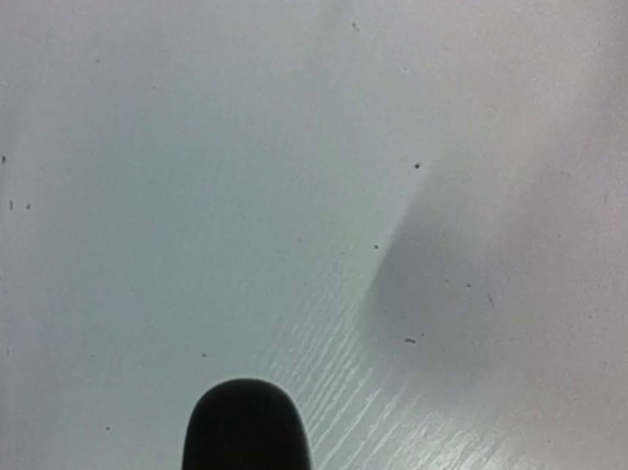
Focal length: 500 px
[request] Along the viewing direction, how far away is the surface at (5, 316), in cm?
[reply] about 27.5 cm
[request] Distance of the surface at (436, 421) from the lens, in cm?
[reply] about 13.5 cm
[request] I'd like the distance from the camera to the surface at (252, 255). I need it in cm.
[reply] about 17.1 cm
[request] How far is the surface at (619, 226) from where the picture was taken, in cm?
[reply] about 11.2 cm
